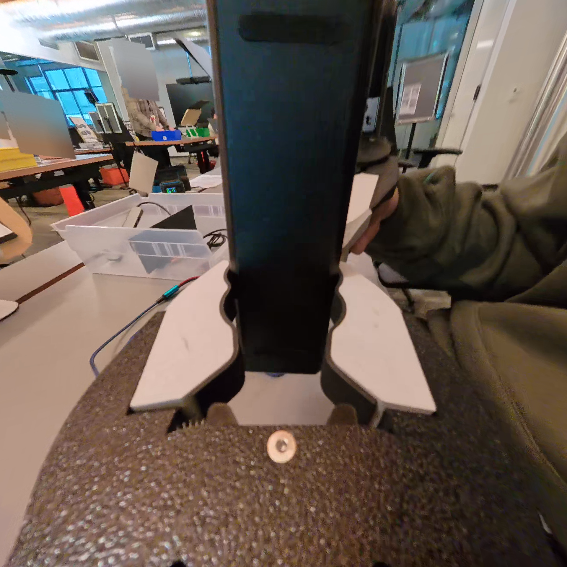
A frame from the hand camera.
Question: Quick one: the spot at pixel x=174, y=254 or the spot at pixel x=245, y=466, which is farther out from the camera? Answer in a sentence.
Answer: Between the spot at pixel x=245, y=466 and the spot at pixel x=174, y=254, the greater distance from the camera belongs to the spot at pixel x=174, y=254.

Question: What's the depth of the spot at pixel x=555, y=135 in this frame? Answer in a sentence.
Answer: The range from the camera to the spot at pixel x=555, y=135 is 254 centimeters.

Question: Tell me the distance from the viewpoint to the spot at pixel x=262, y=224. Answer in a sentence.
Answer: The camera sees the spot at pixel x=262, y=224 at a depth of 10 centimeters.

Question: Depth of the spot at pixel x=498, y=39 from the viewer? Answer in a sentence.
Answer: The range from the camera to the spot at pixel x=498, y=39 is 267 centimeters.

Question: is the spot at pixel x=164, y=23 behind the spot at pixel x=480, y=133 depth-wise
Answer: yep

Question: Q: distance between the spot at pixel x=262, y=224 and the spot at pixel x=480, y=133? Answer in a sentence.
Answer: The vector from the spot at pixel x=262, y=224 to the spot at pixel x=480, y=133 has a length of 435 centimeters.

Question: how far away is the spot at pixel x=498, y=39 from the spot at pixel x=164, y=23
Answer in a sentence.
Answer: The direct distance between the spot at pixel x=164, y=23 and the spot at pixel x=498, y=39 works out to 574 centimeters.

